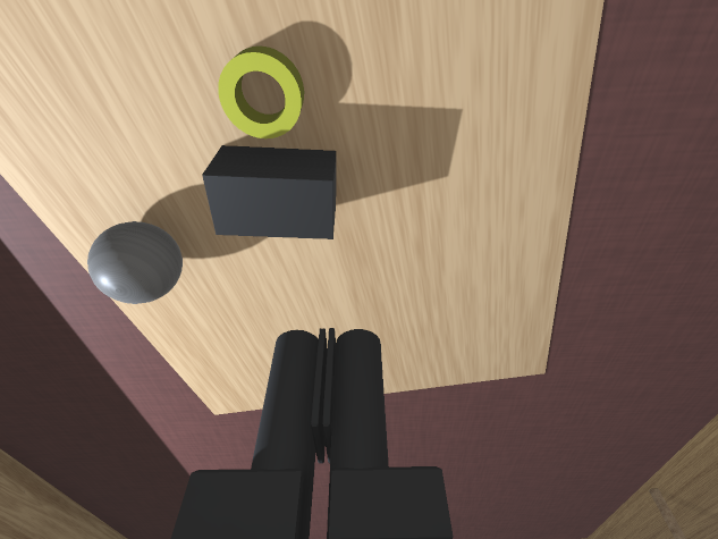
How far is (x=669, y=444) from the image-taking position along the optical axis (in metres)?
0.594

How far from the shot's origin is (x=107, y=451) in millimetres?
601

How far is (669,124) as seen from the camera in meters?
0.277

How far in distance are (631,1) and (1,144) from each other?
17.16 inches

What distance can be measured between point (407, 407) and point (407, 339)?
14.6cm

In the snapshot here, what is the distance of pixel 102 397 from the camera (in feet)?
1.653

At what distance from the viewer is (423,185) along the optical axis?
0.306 meters

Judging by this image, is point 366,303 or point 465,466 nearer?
point 366,303

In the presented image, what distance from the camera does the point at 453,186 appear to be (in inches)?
12.07

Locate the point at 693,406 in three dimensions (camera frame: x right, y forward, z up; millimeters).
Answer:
(459, 524, -188)

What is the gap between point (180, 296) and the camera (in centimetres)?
38.4

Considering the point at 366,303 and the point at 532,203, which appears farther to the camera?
the point at 366,303

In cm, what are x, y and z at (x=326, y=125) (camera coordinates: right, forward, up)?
(-2.3, 27.5, 10.4)

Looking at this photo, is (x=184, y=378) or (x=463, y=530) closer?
(x=184, y=378)

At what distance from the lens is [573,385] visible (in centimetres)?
49.0

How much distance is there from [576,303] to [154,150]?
41.1cm

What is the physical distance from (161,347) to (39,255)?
0.149 meters
